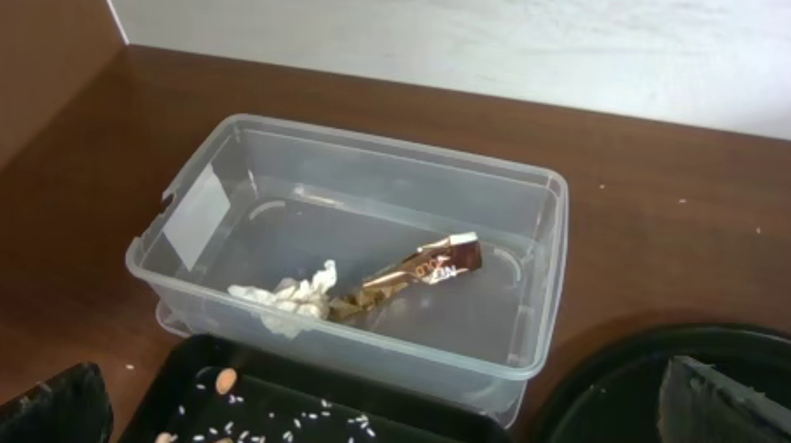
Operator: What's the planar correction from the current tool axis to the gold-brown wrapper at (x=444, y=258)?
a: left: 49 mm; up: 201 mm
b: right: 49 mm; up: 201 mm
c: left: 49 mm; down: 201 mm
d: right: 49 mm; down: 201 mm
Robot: d
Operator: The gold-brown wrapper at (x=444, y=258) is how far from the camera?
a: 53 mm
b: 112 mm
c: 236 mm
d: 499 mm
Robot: d
